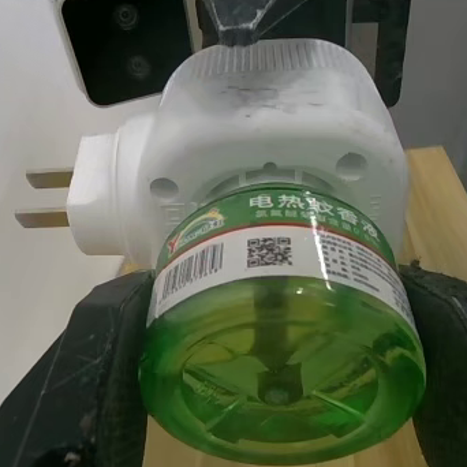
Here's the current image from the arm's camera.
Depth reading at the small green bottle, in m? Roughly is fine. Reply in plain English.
The distance between the camera and the small green bottle comes out to 0.08 m.
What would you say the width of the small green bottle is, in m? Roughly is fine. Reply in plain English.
Side to side, the width of the small green bottle is about 0.04 m.
